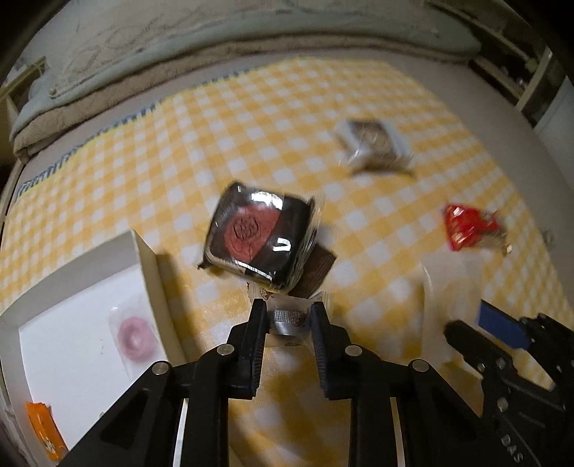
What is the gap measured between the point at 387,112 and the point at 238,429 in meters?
0.384

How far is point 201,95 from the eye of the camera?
0.790 feet

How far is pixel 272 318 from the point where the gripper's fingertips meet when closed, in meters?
0.011

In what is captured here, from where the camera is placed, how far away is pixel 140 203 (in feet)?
0.621

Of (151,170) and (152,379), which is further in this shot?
(151,170)

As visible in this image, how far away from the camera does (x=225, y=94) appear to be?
0.242 meters

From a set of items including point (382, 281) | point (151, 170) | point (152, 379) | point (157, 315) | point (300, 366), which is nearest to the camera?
point (152, 379)

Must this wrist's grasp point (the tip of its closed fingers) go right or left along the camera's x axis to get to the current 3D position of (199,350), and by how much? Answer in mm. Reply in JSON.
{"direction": "left", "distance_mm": 62}

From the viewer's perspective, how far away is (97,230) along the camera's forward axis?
6.85 inches

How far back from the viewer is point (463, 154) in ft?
0.755

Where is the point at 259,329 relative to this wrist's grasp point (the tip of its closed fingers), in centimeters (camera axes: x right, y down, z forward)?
(-1.2, 0.0, -3.6)

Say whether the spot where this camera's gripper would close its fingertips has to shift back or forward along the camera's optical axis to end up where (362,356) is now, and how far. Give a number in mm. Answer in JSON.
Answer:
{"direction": "back", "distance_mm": 55}

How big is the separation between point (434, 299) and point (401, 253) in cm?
4.9

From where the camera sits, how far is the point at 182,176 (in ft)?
0.649

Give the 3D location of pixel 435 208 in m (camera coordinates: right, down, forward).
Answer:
(0.153, -0.044, 0.189)

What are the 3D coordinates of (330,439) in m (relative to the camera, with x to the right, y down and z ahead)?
(0.031, 0.135, 0.115)

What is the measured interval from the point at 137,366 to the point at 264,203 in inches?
6.10

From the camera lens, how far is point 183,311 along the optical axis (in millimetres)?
151

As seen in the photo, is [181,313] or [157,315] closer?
[157,315]

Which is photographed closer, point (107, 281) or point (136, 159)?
point (107, 281)

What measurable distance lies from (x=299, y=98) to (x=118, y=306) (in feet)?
1.004

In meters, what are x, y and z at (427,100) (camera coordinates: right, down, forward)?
(0.259, -0.276, 0.278)

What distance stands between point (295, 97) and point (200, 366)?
0.302m

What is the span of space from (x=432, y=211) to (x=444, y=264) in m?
0.057

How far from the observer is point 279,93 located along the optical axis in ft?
0.804

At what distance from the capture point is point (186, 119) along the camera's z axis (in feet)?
0.737

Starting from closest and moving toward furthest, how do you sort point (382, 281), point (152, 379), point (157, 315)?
point (152, 379)
point (157, 315)
point (382, 281)
